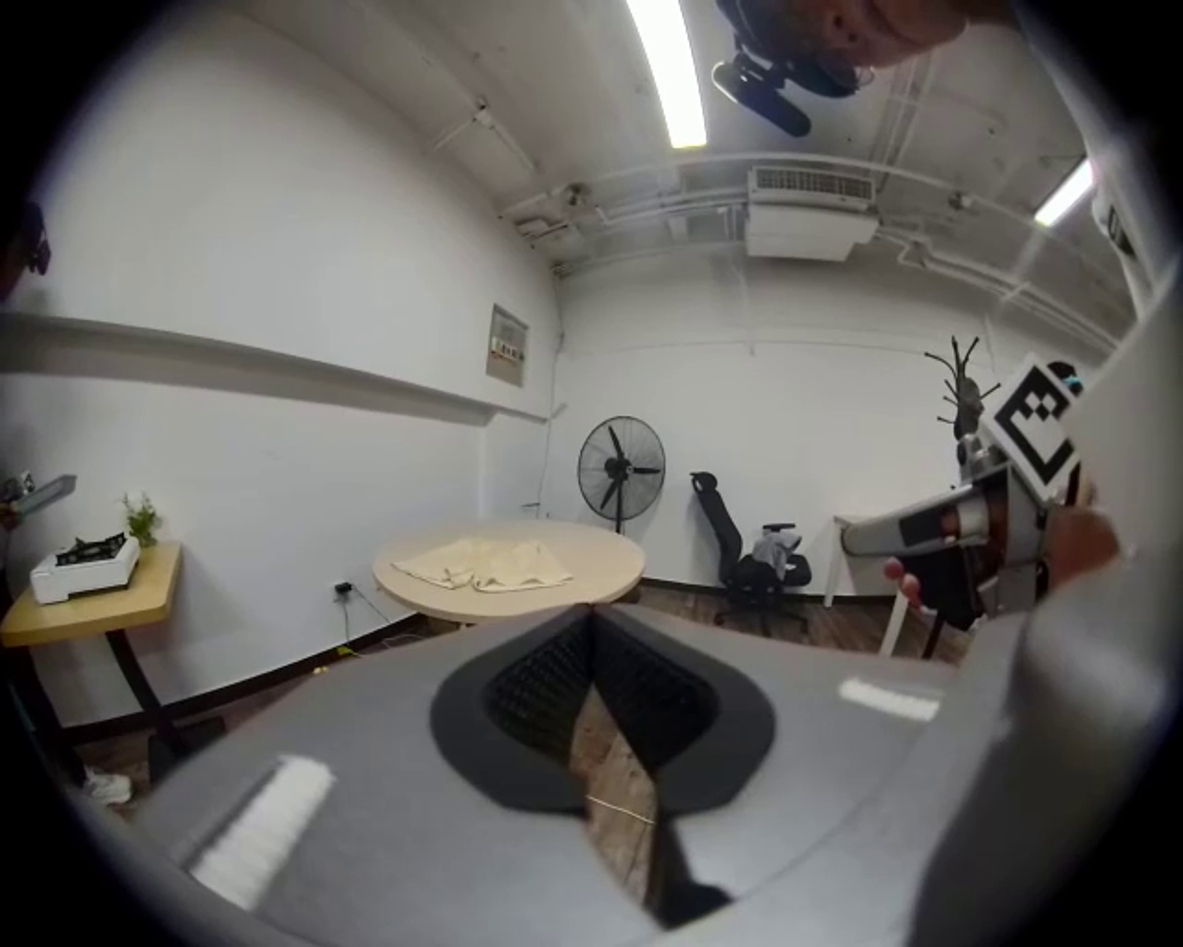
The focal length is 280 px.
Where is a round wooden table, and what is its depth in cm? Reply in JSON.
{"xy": [610, 555], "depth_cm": 94.9}
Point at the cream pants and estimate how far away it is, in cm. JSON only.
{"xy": [485, 561], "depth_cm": 80.9}
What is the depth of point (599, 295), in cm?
235.8
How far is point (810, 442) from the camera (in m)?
1.791
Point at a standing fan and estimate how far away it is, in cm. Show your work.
Position in the image: (623, 474)
Edges: (586, 503), (656, 433)
Size in pixels = √((656 - 586)² + (503 - 433)²) = 99 px
Physical size ≈ 72.8 cm
Depth = focal length × physical size / size in pixels = 280 × 72.8 / 99 = 205.9 cm
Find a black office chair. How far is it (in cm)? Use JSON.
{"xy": [719, 526], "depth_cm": 166.6}
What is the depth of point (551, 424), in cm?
251.5
